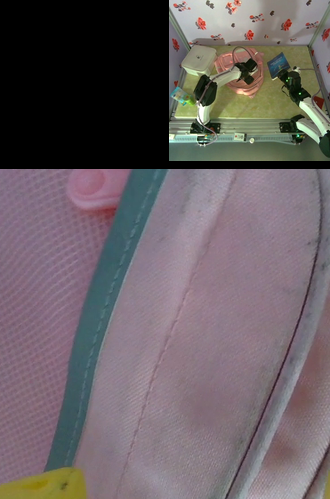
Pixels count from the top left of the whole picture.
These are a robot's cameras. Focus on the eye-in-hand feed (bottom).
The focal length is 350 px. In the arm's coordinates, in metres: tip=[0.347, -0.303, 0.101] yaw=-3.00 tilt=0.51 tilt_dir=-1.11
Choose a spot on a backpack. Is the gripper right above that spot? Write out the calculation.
Backpack: at (209, 319)
Going straight down, the gripper lands at: (207, 456)
Error right in the image: about 0.001 m
Error up in the image: about 0.039 m
Image right, in the arm's axes = (cos(yaw), sin(yaw)) = (cos(-3.00), sin(-3.00)) = (-0.990, -0.141)
Image up, in the arm's axes = (-sin(yaw), cos(yaw)) = (0.141, -0.990)
Move = error right * image right + error up * image up = 0.001 * (-0.990, -0.141) + 0.039 * (0.141, -0.990) = (0.005, -0.039) m
Target = tip + move = (0.347, -0.303) + (0.005, -0.039) = (0.352, -0.342) m
Distance to move = sqrt(0.005^2 + (-0.039)^2) = 0.039 m
Lined up (within 0.02 m)? 0.039 >= 0.02, so no
